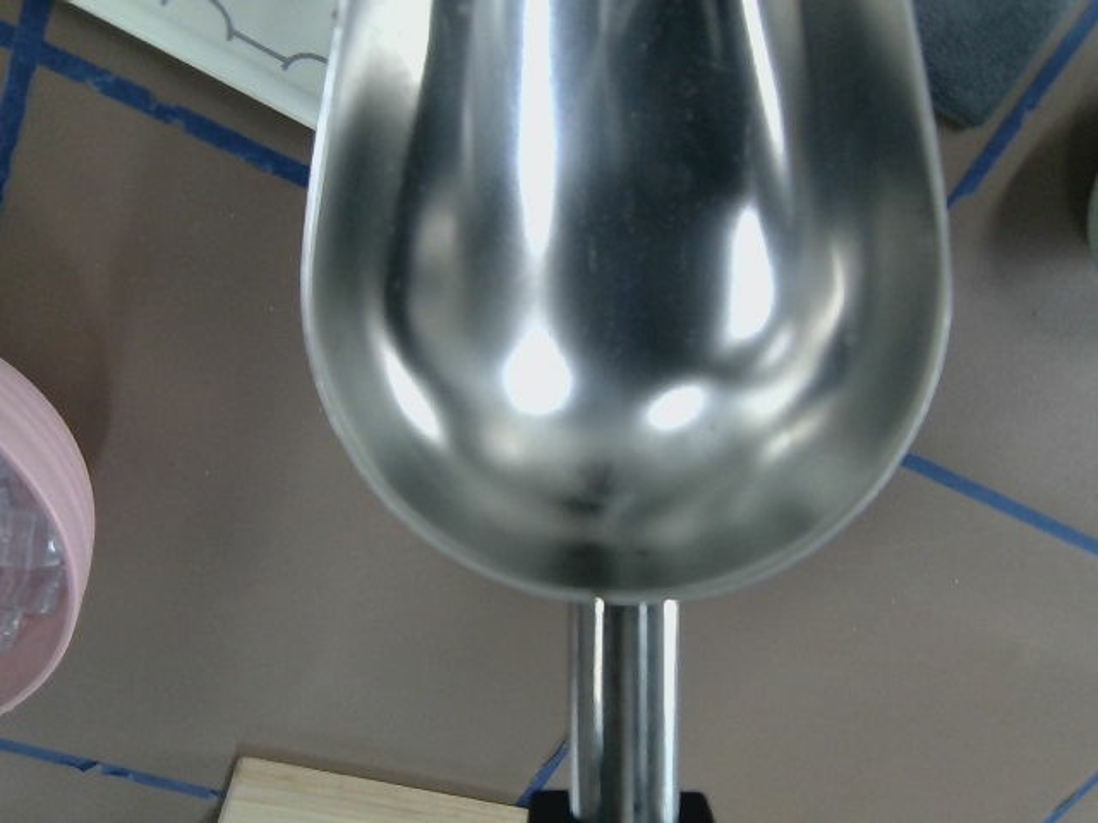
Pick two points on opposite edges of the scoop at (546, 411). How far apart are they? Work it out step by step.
Actual span: about 11.2 cm
Edges: (326, 411), (925, 411)
Span in pixels = 925 - 326 = 599 px
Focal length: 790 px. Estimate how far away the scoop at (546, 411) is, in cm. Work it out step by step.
Depth = focal length * actual span / span in pixels = 790 * 11.2 / 599 = 14.8 cm
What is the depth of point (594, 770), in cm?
11.5
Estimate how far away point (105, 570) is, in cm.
43.4
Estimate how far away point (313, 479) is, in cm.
42.2
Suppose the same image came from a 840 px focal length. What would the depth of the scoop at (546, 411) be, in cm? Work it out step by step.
Depth = focal length * actual span / span in pixels = 840 * 11.2 / 599 = 15.7 cm
